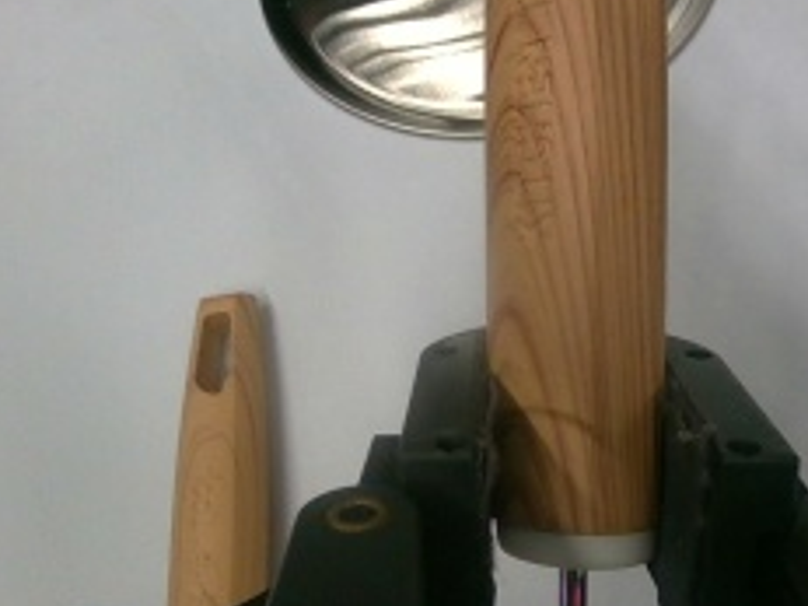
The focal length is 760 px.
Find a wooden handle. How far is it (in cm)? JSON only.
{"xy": [575, 113], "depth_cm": 8.7}
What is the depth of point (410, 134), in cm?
22.3
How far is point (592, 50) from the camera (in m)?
0.086
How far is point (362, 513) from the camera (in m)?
0.074
